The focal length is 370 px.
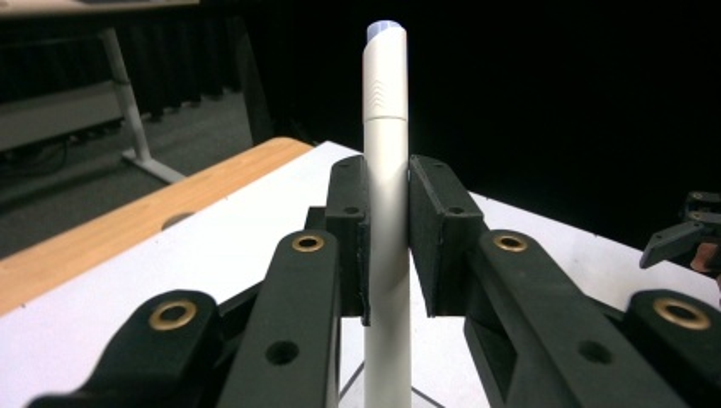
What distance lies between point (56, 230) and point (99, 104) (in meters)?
0.529

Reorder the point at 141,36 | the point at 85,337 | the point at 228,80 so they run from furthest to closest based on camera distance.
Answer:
the point at 228,80 > the point at 141,36 > the point at 85,337

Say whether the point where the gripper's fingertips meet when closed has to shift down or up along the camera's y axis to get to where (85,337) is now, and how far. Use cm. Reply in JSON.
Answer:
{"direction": "down", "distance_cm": 9.9}

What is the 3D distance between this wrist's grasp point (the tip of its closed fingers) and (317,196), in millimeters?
349

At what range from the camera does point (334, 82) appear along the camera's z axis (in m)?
1.006

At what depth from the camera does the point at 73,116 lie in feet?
4.678

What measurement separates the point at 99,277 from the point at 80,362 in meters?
0.085

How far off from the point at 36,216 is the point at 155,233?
4.674ft

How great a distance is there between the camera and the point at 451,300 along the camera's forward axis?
0.086 meters

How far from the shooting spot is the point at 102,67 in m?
1.842

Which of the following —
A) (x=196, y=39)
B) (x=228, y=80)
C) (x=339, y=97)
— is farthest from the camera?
(x=228, y=80)

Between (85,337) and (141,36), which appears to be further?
(141,36)

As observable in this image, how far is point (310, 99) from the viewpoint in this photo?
1.117 m

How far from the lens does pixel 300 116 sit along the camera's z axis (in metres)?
1.194

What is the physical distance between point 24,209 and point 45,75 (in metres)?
0.666

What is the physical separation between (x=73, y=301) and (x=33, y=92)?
191.8 cm

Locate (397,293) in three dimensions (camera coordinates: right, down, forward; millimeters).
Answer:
(10, 24, 99)

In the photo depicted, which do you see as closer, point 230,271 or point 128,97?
point 230,271

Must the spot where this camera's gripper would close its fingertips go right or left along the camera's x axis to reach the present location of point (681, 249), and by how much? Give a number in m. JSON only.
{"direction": "right", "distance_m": 0.206}

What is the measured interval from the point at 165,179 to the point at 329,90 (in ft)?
3.263

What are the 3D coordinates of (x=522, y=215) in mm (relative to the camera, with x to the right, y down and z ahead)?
(197, 13, 447)

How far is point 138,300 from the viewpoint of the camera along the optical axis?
309 millimetres

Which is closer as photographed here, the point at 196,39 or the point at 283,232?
the point at 283,232

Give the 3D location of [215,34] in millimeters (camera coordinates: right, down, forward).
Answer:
(-952, -1109, 2399)

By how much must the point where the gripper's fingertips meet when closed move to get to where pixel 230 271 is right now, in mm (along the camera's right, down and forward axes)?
(-131, 60, 232)

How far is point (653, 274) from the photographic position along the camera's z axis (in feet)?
1.225

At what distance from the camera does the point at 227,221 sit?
0.402m
